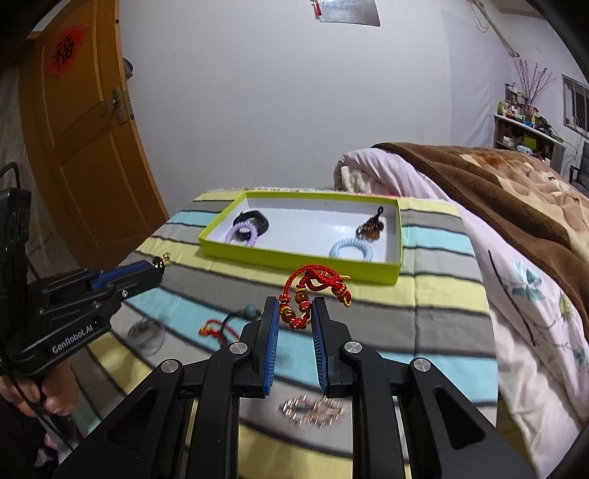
How far from the camera would you say point x=251, y=292 is in centimeters? Reply in plain English.
From the viewpoint of this photo, point x=251, y=292 is 26.6 centimeters away.

Find the difference in distance from the camera, point x=188, y=185 versus point x=136, y=377. Measure in centimeters. Reply in plain English.
The range offset of point x=188, y=185 beyond point x=136, y=377 is 108.6 centimeters.

Along the viewing direction, how far away is point x=324, y=437 in centimeters? Reply in plain English.
The z-distance from the camera to point x=324, y=437 is 13.0 centimeters.

How far from the camera would you say point x=197, y=117 is in centimeters? Reply in plain English.
The scene depth at point x=197, y=117 is 103.3 centimeters.

